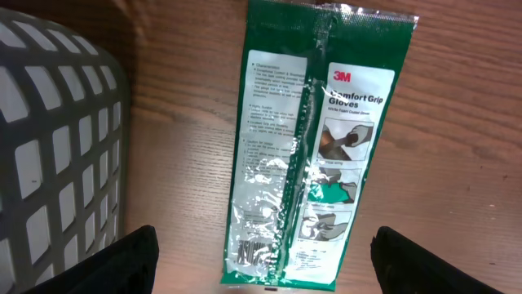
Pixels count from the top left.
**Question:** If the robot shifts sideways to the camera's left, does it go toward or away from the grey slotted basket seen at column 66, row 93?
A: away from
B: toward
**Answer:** B: toward

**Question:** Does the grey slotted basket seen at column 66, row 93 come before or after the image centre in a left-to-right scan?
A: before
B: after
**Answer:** A: before

